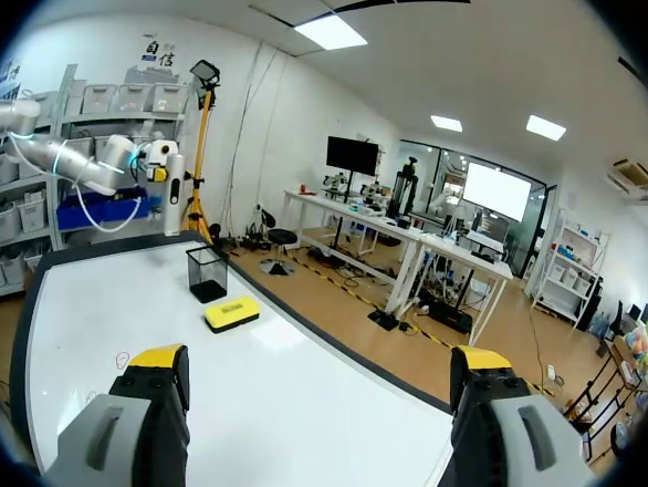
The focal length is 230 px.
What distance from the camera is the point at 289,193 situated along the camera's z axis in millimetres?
2469

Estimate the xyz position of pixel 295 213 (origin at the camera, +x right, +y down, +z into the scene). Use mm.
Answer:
(-417, -452, 3422)

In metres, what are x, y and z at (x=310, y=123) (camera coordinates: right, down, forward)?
(-0.199, -1.788, 3.146)

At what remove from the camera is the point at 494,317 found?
2.157 meters

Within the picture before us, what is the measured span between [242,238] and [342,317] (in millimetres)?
1698

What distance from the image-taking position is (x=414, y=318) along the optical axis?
1957 mm

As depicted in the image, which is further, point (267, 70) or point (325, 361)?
point (267, 70)

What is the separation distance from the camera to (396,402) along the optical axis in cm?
29.7

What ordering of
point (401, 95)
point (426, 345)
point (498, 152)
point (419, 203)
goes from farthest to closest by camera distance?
point (419, 203)
point (498, 152)
point (401, 95)
point (426, 345)

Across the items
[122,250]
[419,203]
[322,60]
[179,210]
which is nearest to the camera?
[179,210]

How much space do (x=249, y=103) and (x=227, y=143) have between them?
1.872ft

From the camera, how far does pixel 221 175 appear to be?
7.887 ft

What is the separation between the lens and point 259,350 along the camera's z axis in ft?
1.192

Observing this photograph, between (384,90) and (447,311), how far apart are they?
345.1cm

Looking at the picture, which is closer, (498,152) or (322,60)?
(322,60)

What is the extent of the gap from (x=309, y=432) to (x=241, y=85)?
2959mm

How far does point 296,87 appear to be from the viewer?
2.708m

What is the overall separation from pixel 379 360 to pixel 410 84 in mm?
3542

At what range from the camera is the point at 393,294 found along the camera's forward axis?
1.888 meters

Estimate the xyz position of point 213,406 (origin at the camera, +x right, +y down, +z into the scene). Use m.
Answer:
(-0.149, 0.222, 0.234)

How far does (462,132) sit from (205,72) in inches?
186.87

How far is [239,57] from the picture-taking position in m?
1.919

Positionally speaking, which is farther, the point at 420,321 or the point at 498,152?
the point at 498,152
